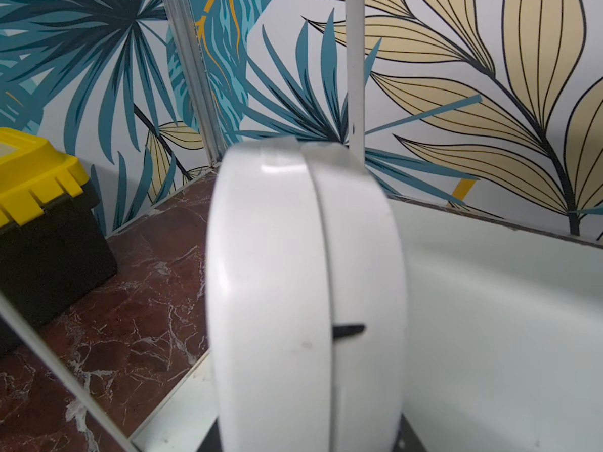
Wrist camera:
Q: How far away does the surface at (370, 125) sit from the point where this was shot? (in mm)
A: Roughly 550mm from the viewpoint.
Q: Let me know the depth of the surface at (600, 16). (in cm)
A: I'd estimate 34.9cm.
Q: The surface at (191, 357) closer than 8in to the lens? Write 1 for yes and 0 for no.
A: 0
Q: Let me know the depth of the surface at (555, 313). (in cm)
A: 15.8cm, roughly.
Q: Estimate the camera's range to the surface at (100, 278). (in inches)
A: The camera is 18.0in from the surface at (100, 278).
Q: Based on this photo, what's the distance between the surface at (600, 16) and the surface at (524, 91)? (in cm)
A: roughly 8.9cm
